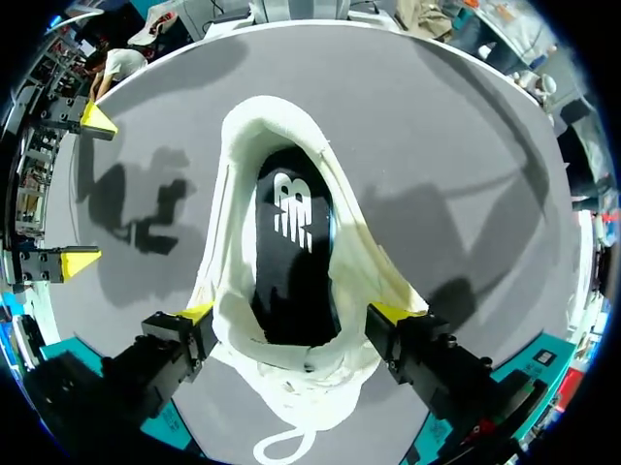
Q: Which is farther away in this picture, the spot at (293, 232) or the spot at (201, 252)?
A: the spot at (201, 252)
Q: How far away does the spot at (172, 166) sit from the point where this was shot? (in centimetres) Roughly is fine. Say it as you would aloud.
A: twenty-one centimetres
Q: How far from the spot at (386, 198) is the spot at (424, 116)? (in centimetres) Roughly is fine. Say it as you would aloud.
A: thirteen centimetres
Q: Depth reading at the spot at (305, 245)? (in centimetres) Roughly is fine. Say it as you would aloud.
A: sixteen centimetres
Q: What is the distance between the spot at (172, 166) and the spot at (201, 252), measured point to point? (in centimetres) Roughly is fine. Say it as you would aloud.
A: twelve centimetres
